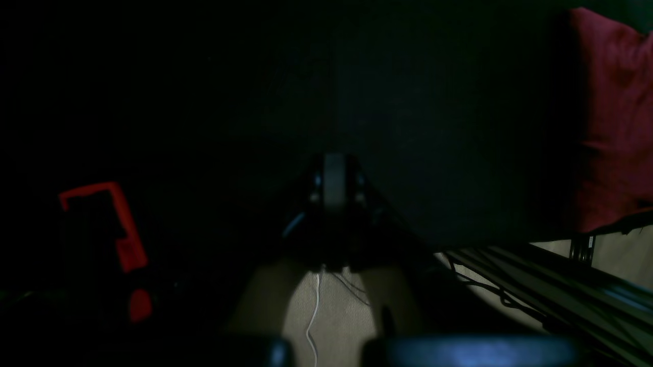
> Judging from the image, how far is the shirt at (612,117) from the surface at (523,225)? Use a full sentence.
In the real scene, the shirt at (612,117) and the surface at (523,225) are separated by 107 millimetres, point to point.
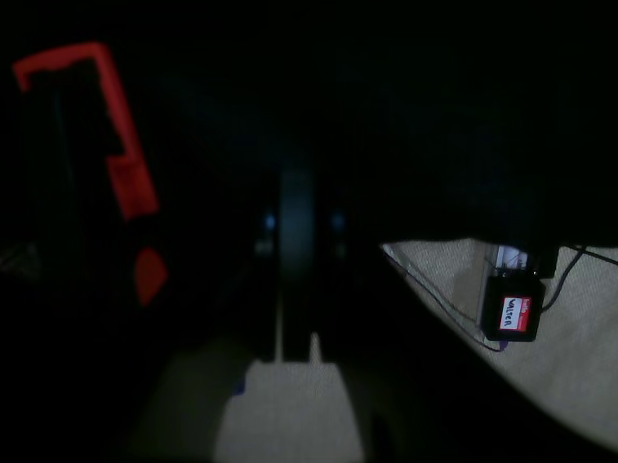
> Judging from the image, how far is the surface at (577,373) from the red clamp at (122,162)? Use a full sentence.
In the real scene, the surface at (577,373) and the red clamp at (122,162) are separated by 1176 millimetres, point to point.
